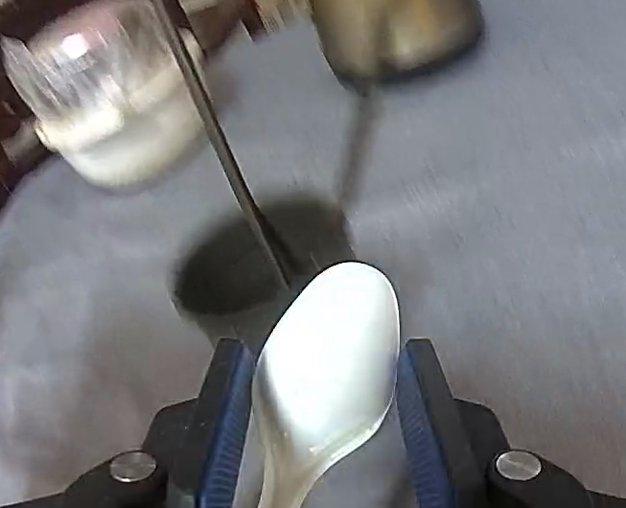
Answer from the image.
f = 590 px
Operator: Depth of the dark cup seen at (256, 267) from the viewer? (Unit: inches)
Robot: around 9.7 inches
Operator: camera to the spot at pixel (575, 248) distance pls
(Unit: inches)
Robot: around 12.2 inches
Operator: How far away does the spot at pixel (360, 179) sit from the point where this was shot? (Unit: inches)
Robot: around 16.9 inches
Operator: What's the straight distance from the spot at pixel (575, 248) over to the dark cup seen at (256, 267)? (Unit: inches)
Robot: around 7.2 inches
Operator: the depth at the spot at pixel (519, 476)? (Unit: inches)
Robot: around 3.0 inches
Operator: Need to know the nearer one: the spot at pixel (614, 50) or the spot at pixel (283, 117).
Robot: the spot at pixel (614, 50)
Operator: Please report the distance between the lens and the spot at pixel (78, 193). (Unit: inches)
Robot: around 22.9 inches
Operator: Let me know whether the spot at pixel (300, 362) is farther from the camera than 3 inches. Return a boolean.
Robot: true
